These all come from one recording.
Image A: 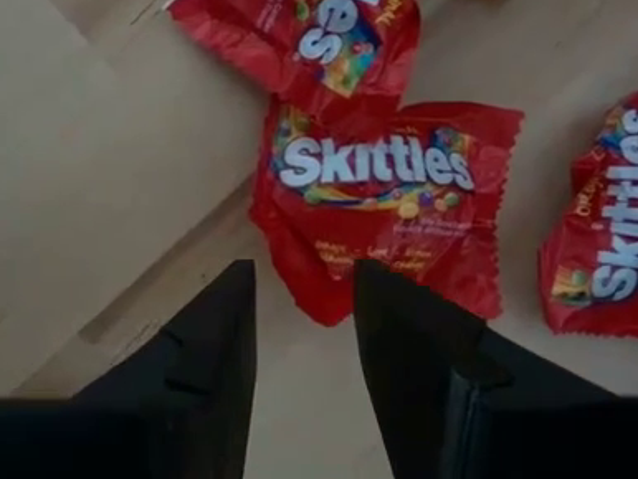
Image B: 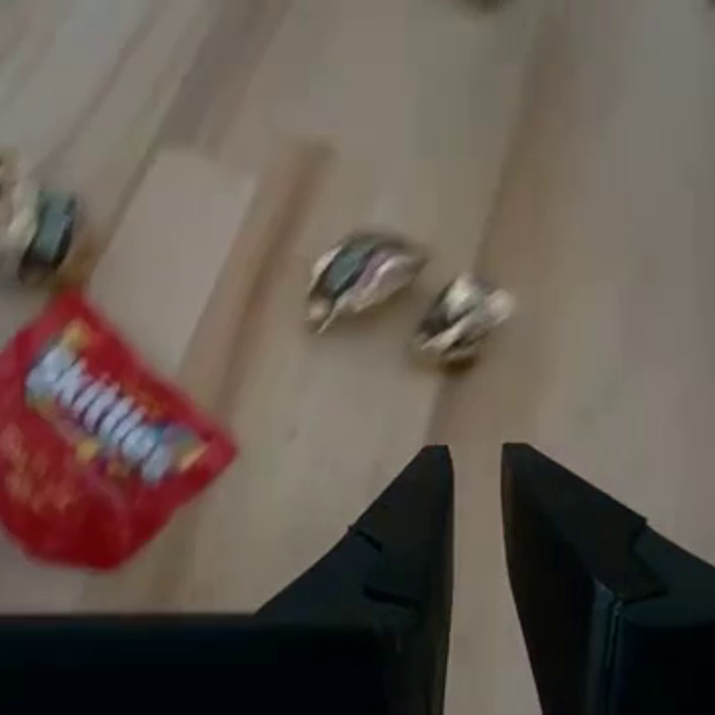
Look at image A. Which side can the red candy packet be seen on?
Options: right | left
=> right
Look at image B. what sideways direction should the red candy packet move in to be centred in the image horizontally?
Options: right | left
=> right
